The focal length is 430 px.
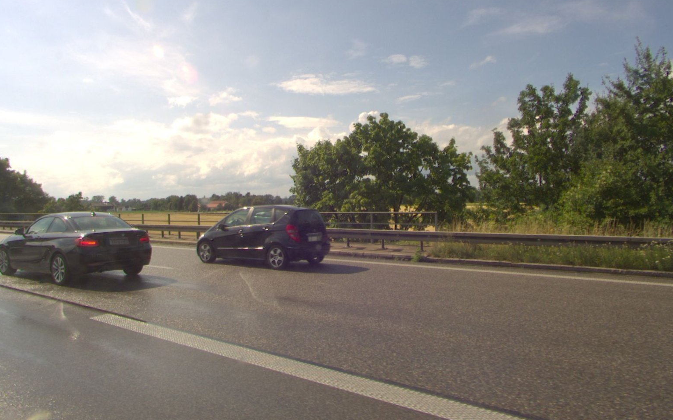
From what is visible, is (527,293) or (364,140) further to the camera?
(364,140)

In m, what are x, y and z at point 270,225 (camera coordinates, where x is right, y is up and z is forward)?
(-1.66, -0.38, 10.51)

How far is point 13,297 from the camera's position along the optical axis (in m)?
6.93

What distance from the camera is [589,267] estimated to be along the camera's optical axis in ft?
34.7

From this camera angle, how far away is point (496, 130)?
63.7 feet

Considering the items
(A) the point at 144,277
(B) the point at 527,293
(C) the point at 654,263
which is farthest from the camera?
(C) the point at 654,263

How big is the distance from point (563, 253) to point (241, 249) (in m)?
8.14

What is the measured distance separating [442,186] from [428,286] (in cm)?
1567

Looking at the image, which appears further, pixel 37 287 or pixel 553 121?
pixel 553 121

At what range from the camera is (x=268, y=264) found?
11.3 metres

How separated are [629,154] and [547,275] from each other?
8.94 meters

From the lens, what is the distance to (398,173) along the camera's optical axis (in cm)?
2659

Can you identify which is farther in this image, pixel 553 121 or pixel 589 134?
pixel 553 121

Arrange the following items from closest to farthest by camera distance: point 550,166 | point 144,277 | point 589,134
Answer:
point 144,277 < point 589,134 < point 550,166

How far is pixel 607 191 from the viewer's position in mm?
14424

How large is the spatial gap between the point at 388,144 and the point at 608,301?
54.2ft

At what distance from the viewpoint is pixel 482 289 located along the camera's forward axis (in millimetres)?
7928

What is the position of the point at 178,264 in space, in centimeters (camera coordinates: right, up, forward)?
(-429, -142, 1132)

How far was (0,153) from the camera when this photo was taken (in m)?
47.6

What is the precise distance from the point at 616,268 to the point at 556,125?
31.4ft

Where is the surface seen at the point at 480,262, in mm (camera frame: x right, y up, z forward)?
(3839, -1370, 11800)

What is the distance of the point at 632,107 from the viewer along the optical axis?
1505 cm

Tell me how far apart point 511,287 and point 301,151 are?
17.8 m
